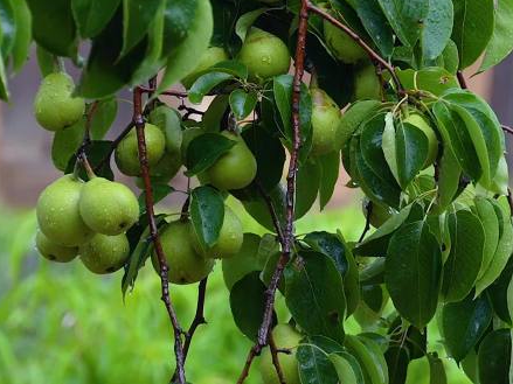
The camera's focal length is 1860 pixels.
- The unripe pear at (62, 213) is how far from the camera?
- That's 1.41 meters.
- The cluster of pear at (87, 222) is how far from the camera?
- That's 1.40 meters.
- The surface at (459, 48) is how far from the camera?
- That's 1.57 meters.
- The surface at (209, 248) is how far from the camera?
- That's 1.44 meters.
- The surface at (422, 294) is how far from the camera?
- That's 1.46 meters.
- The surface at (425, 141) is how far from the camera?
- That's 1.39 meters.
